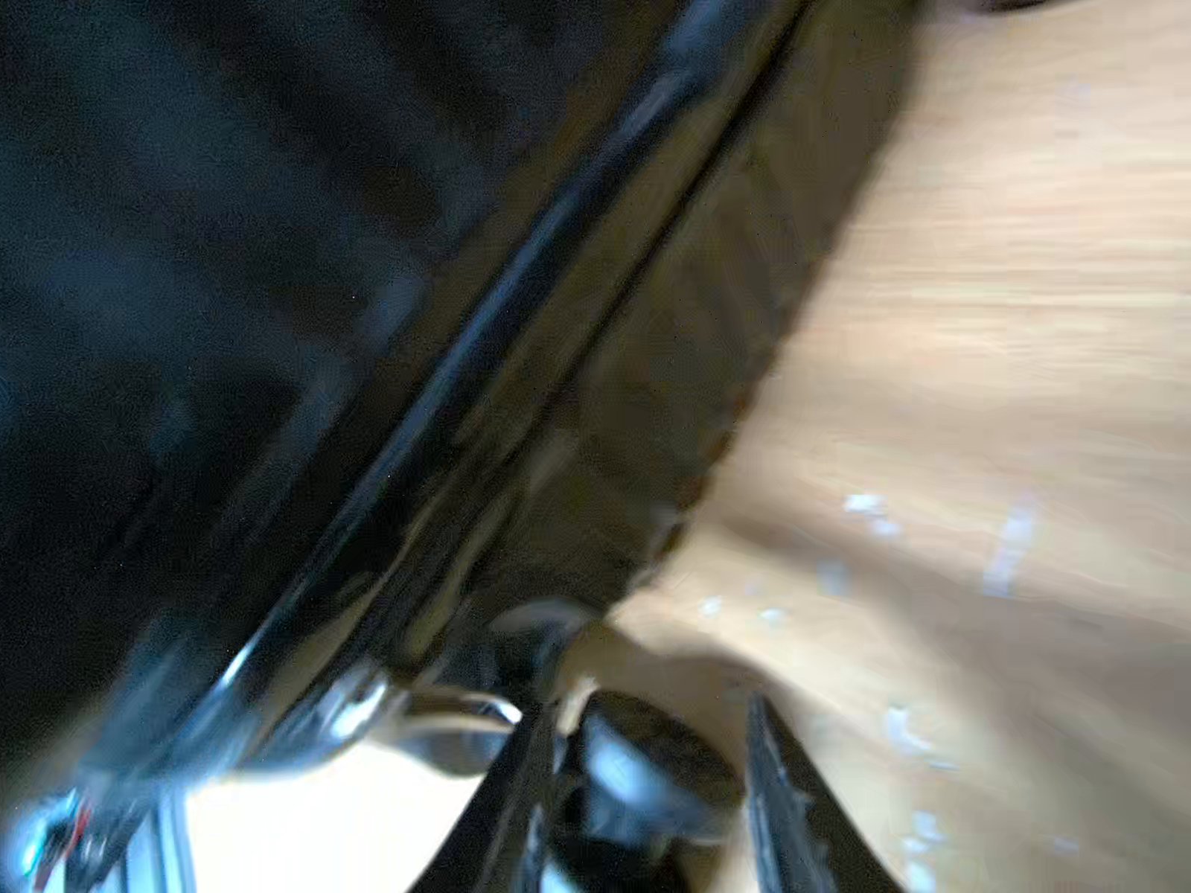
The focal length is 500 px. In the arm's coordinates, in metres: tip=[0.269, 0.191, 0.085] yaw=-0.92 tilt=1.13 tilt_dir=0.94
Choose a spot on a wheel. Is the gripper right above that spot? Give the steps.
Wheel: at (630, 772)
Spot straight below the gripper: (760, 757)
Gap right in the image ≈ -0.020 m
Gap up in the image ≈ -0.005 m
Image right, in the arm's axes = (cos(yaw), sin(yaw)) = (cos(-0.92), sin(-0.92)) = (0.606, -0.796)
Image up, in the arm's axes = (-sin(yaw), cos(yaw)) = (0.796, 0.606)
Move = gap right * image right + gap up * image up = -0.020 * (0.606, -0.796) + (-0.005) * (0.796, 0.606) = (-0.016, 0.013) m
New position = tip + move = (0.269, 0.191) + (-0.016, 0.013) = (0.253, 0.204) m
Length of the move = sqrt((-0.016)^2 + 0.013^2) = 0.021 m
Lined up (within 0.02 m)? 0.021 >= 0.02, so no
